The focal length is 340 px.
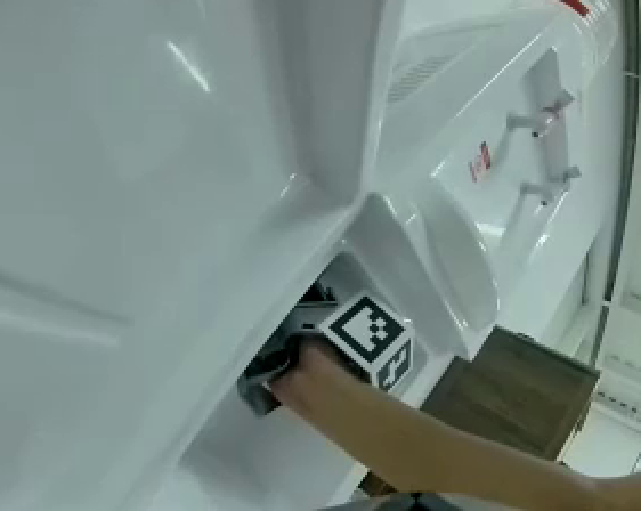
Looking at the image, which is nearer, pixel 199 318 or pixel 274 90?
pixel 274 90

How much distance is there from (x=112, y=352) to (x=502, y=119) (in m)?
0.404

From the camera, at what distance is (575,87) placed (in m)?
0.359

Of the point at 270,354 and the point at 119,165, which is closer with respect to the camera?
the point at 119,165

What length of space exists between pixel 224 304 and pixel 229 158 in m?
0.083

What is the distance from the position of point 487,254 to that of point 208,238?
0.729 feet

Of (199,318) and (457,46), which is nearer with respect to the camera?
(199,318)

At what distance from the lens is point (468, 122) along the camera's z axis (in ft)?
0.931

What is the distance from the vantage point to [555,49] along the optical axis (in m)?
0.328

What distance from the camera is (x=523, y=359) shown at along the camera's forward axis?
904mm

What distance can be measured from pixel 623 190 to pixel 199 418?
3194 mm

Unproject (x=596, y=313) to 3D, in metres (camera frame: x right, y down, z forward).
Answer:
(3.018, 0.537, 2.981)

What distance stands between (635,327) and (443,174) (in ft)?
13.622

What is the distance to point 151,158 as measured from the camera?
0.437ft

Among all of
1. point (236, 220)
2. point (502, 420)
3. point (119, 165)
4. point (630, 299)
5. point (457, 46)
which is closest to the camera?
point (119, 165)

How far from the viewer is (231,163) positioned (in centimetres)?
16.8

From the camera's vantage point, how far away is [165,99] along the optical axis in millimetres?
123

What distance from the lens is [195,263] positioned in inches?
7.13

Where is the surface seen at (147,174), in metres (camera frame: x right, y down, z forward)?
(-0.068, -0.033, 0.135)

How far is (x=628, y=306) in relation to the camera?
266.6 cm

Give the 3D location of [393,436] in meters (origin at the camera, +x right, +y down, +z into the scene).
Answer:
(0.053, 0.141, 0.238)

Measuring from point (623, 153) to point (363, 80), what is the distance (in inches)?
116.15

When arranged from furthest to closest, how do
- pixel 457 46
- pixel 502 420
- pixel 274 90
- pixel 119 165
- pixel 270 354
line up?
pixel 502 420
pixel 457 46
pixel 270 354
pixel 274 90
pixel 119 165
